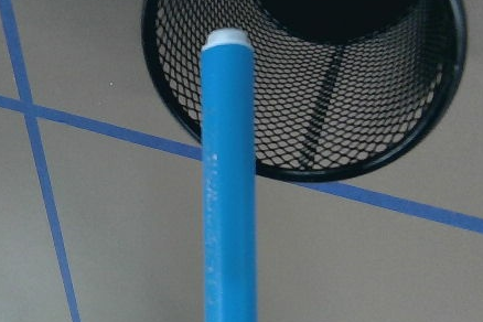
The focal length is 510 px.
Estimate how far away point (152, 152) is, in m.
0.328
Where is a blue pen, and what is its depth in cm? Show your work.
Pixel: (227, 53)
Edge pixels: (204, 231), (254, 230)
Size in pixels = sqrt((254 - 204)^2 + (231 - 230)^2) = 50 px
True size ≈ 1.3 cm
Distance from the camera = focal length * true size / size in pixels = 510 * 1.3 / 50 = 13.3 cm
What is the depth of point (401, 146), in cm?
15.2
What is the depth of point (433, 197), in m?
0.273
